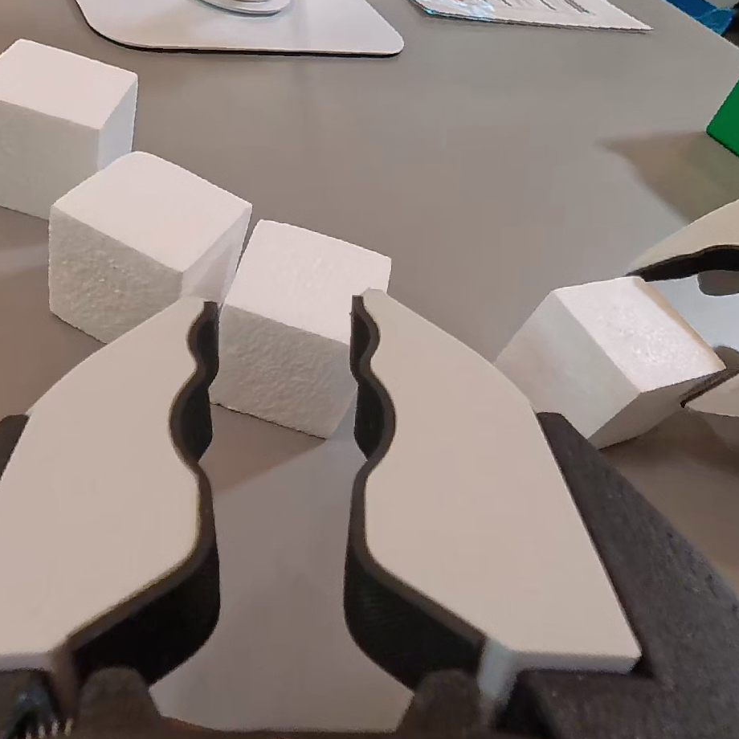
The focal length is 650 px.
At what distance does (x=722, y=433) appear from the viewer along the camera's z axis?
30.8 cm

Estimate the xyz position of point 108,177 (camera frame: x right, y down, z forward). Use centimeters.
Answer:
(-8.9, -6.5, 20.5)

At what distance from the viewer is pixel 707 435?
0.303 m

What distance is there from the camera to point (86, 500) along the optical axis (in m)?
0.076

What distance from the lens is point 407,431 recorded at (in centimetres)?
9.2

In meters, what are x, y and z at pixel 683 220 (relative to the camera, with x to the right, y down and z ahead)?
(0.191, -0.096, 0.429)

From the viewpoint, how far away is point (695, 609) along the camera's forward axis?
0.240 feet

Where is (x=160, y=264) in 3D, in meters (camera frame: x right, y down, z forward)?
(-0.065, -0.033, 0.189)

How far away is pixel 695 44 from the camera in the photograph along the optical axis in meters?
0.696

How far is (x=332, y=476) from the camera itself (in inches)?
8.76

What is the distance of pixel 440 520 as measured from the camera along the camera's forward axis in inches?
3.11

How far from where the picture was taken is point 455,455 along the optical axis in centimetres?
8.9

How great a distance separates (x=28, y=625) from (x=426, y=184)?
331 millimetres
